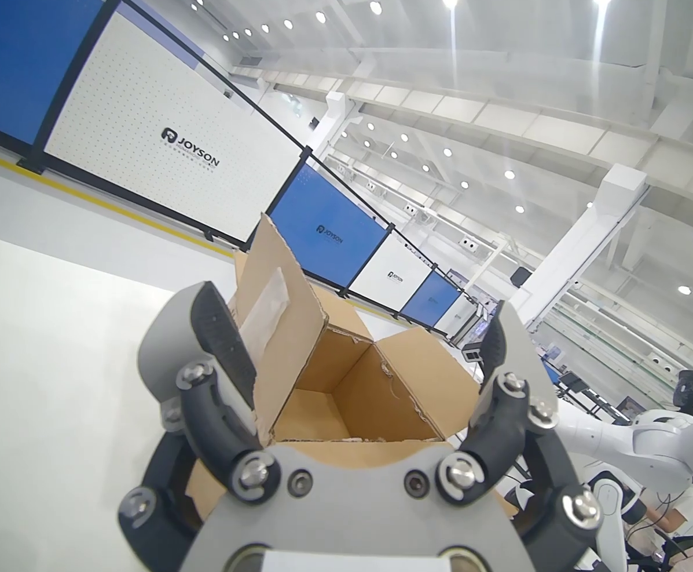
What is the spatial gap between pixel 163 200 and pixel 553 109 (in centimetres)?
608.9

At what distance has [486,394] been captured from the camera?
81mm

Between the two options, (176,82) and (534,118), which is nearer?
(176,82)

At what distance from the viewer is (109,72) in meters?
1.624

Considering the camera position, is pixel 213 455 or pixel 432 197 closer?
pixel 213 455

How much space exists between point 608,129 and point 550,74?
134.4cm

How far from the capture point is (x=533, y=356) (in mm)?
90

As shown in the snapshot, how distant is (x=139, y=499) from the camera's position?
0.215 feet

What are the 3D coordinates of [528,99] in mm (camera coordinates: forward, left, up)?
(4775, -3342, 3456)

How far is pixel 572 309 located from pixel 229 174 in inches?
300.82

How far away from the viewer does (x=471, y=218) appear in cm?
665.4

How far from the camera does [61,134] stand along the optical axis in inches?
65.58

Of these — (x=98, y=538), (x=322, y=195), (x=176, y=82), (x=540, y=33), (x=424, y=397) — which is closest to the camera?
(x=98, y=538)

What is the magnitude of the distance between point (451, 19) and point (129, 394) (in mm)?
6488

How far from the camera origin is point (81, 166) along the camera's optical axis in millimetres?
1805

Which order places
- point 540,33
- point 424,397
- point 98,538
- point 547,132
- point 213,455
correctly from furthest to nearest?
1. point 547,132
2. point 540,33
3. point 424,397
4. point 98,538
5. point 213,455

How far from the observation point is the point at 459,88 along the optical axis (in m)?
5.498

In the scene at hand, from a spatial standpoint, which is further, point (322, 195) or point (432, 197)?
point (432, 197)

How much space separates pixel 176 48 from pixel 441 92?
5653mm

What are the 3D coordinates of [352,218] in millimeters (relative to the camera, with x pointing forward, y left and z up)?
(3191, -73, 773)

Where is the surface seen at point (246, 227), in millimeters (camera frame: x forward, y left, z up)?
(2655, 941, 556)

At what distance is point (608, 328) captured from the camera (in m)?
5.866

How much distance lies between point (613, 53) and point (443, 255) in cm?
456.5
